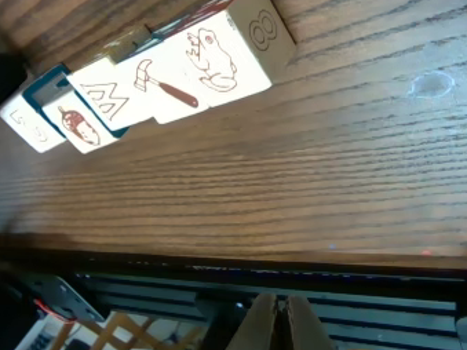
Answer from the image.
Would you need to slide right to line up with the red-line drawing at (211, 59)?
Nope
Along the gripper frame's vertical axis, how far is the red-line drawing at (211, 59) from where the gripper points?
Move the gripper 3.6 cm up.
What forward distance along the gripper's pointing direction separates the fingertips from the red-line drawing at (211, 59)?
8.2 cm more.
